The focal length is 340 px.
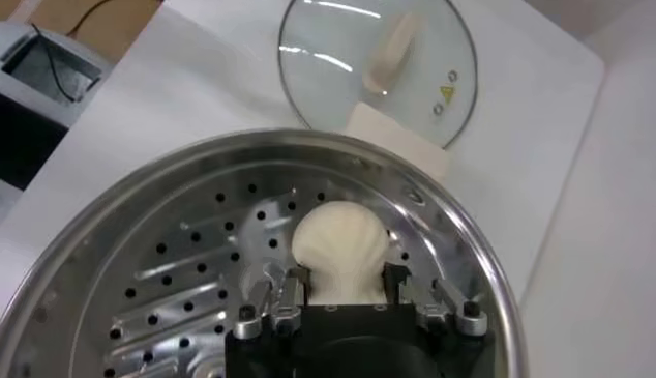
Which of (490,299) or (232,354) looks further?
(490,299)

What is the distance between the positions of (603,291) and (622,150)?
7.87 inches

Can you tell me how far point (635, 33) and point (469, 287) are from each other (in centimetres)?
58.4

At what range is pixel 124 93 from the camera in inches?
15.67

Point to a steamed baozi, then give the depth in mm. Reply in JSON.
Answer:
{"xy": [339, 240], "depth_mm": 233}

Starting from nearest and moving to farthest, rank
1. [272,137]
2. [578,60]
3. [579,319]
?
1. [272,137]
2. [579,319]
3. [578,60]

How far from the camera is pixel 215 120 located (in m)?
0.413

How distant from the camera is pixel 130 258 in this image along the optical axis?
0.783ft

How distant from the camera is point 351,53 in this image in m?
0.458

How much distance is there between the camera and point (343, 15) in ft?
1.522

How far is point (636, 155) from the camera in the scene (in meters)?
0.428

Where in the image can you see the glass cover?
(376, 61)

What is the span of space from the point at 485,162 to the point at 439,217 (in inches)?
11.40

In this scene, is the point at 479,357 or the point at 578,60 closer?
the point at 479,357

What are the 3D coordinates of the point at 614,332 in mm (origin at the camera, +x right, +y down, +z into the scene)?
(301, 151, 349)

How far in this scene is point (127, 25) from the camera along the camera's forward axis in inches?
43.57

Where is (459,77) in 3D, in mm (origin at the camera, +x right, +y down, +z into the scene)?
(186, -157, 479)

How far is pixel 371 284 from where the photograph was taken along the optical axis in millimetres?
226

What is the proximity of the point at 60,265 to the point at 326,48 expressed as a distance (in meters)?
0.382
